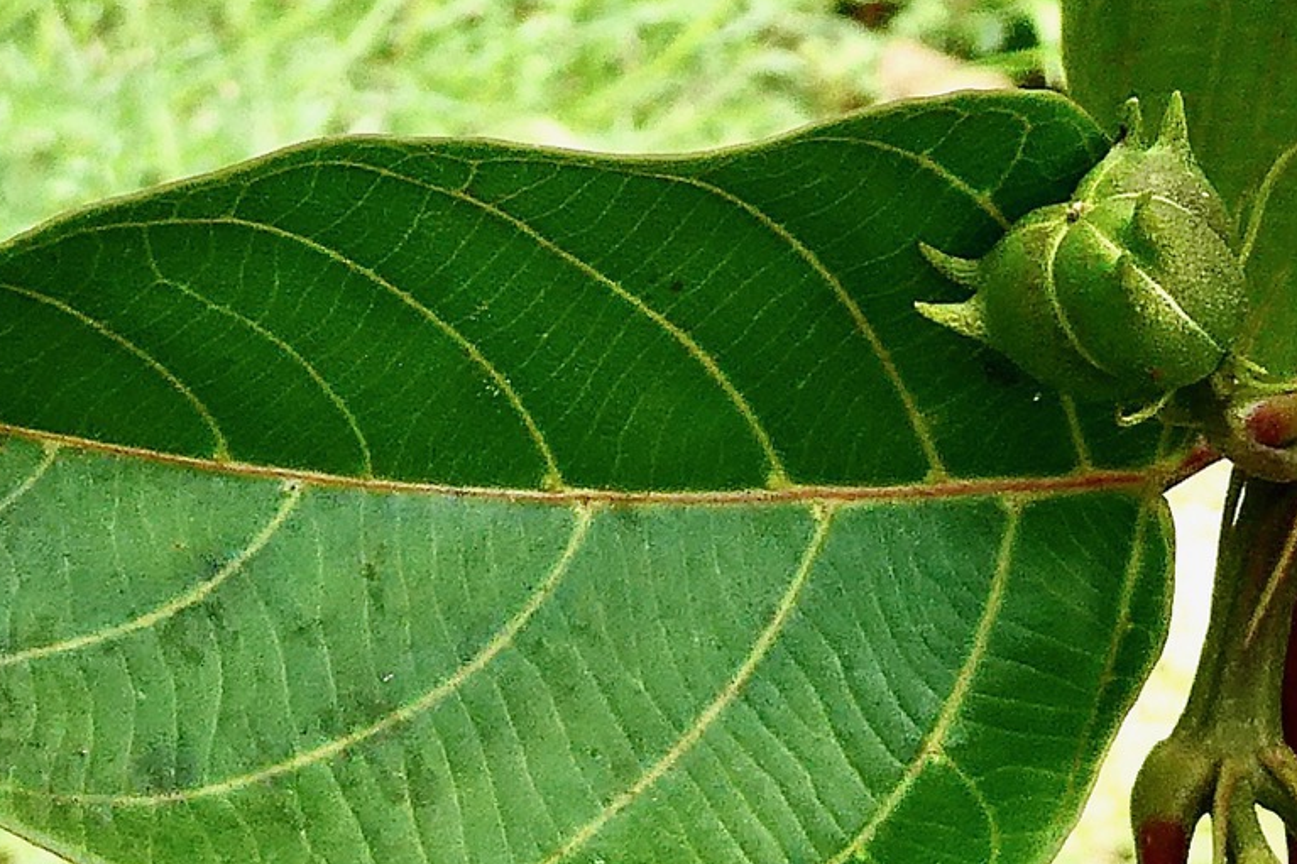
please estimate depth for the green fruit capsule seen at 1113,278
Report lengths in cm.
14cm

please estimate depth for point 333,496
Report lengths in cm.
15cm

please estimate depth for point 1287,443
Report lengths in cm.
15cm

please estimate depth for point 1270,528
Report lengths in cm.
15cm

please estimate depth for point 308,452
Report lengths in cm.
15cm

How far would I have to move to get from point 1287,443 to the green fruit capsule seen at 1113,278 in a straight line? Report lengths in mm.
15mm

